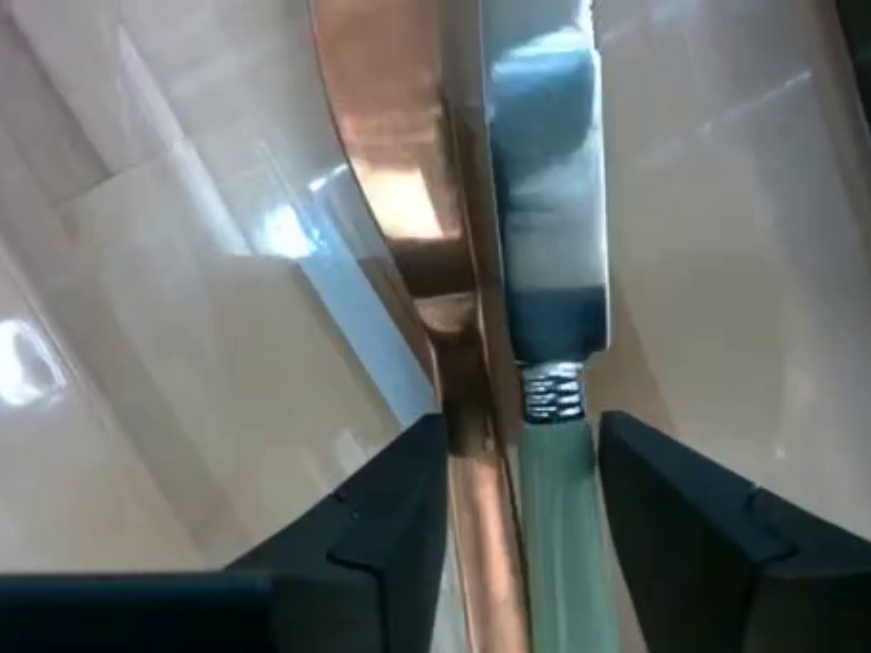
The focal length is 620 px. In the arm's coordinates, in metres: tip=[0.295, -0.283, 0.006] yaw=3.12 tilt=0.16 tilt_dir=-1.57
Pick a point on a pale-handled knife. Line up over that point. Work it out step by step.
Pale-handled knife: at (556, 270)
Going straight down, the gripper lands at: (536, 447)
Offset right in the image ≈ 0.003 m
Offset up in the image ≈ 0.031 m
Image right, in the arm's axes = (cos(yaw), sin(yaw)) = (cos(3.12), sin(3.12)) = (-1.000, 0.022)
Image up, in the arm's axes = (-sin(yaw), cos(yaw)) = (-0.022, -1.000)
Move = offset right × image right + offset up × image up = 0.003 × (-1.000, 0.022) + 0.031 × (-0.022, -1.000) = (-0.004, -0.031) m
Target = tip + move = (0.295, -0.283) + (-0.004, -0.031) = (0.291, -0.314) m
Length of the move = √((-0.004)² + (-0.031)²) = 0.031 m
Lined up before the move (within 0.02 m)? 0.031 ≥ 0.02, so no
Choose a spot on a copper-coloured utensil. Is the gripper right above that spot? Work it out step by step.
Copper-coloured utensil: at (413, 212)
Going straight down, the gripper lands at: (536, 447)
Offset right in the image ≈ -0.022 m
Offset up in the image ≈ 0.040 m
Image right, in the arm's axes = (cos(yaw), sin(yaw)) = (cos(3.12), sin(3.12)) = (-1.000, 0.022)
Image up, in the arm's axes = (-sin(yaw), cos(yaw)) = (-0.022, -1.000)
Move = offset right × image right + offset up × image up = -0.022 × (-1.000, 0.022) + 0.040 × (-0.022, -1.000) = (0.021, -0.040) m
Target = tip + move = (0.295, -0.283) + (0.021, -0.040) = (0.316, -0.323) m
Length of the move = √(0.021² + (-0.040)²) = 0.045 m
Lined up (within 0.02 m)? 0.045 ≥ 0.02, so no
